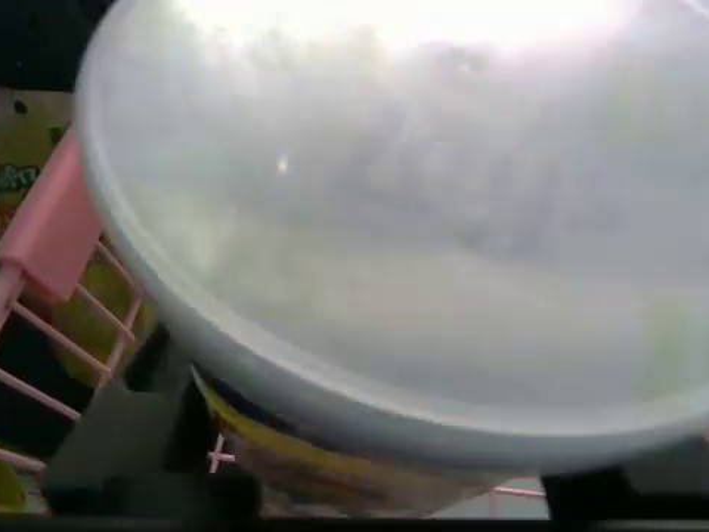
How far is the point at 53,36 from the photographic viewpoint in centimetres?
24.6

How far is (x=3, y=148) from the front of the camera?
25.5 centimetres

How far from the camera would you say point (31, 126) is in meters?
0.25

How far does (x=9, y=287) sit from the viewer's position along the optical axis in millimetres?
155

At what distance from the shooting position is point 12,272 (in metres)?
0.16

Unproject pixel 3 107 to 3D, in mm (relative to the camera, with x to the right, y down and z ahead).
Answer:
(-192, -87, 254)

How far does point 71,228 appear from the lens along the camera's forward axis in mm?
175

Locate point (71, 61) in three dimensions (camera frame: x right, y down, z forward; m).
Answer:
(-0.155, -0.112, 0.257)

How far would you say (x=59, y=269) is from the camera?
170 millimetres

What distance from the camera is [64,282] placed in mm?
173

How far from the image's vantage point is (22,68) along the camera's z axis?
25.5 centimetres
